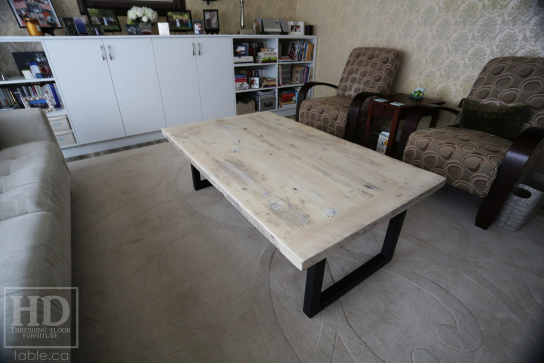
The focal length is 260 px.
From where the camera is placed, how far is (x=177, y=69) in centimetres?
269

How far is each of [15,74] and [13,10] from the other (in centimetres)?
52

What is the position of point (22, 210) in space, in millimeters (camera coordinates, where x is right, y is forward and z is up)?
(-965, 1008, -111)

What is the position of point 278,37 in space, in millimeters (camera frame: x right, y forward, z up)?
(73, 3129, 1730)

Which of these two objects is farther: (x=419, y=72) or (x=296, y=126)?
(x=419, y=72)

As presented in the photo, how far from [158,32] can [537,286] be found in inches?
140

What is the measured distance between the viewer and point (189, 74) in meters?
2.77

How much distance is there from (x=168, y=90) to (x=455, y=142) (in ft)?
8.46

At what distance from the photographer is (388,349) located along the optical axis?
0.95 metres

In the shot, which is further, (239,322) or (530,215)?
(530,215)

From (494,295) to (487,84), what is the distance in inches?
59.3

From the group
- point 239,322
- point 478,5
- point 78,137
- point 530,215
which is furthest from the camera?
point 78,137

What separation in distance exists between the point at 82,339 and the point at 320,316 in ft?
3.00

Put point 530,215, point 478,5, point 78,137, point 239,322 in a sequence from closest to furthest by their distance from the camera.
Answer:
point 239,322 < point 530,215 < point 478,5 < point 78,137

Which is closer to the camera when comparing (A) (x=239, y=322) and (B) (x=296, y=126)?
(A) (x=239, y=322)

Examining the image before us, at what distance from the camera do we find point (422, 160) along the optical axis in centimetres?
172

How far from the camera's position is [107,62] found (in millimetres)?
2350

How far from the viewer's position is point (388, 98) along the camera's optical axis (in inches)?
91.7

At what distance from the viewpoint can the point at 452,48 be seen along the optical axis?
2219 mm

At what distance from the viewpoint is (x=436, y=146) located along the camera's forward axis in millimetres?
1636

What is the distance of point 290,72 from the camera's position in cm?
356

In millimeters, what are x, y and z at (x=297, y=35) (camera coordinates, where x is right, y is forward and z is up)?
(324, 3271, 1835)

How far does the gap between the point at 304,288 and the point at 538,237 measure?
140cm
